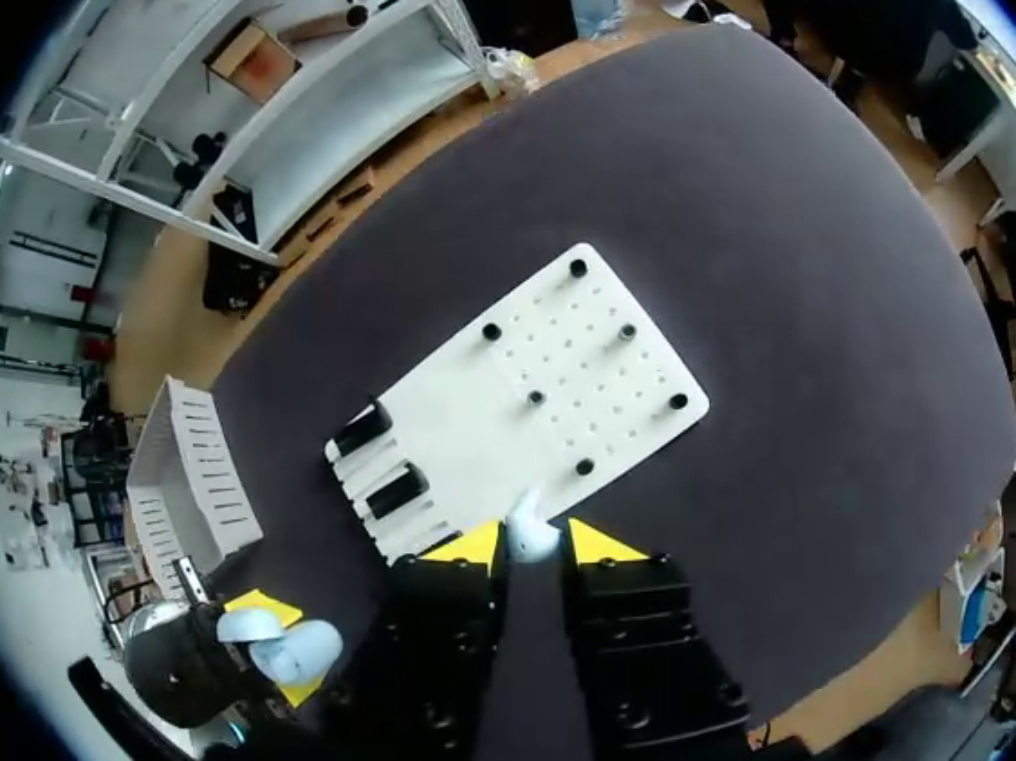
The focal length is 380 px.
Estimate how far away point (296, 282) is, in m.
0.348
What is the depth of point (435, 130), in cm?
119.6
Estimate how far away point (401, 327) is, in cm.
31.3
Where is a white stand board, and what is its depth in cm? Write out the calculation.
Location: (486, 440)
Edge pixels: (448, 342), (569, 508)
Span in pixels = sqrt((569 - 448)**2 + (508 - 342)**2) = 205 px
Physical span ~ 15.8 cm
Distance from the camera = focal length * physical span / span in pixels = 380 * 15.8 / 205 = 29.3 cm
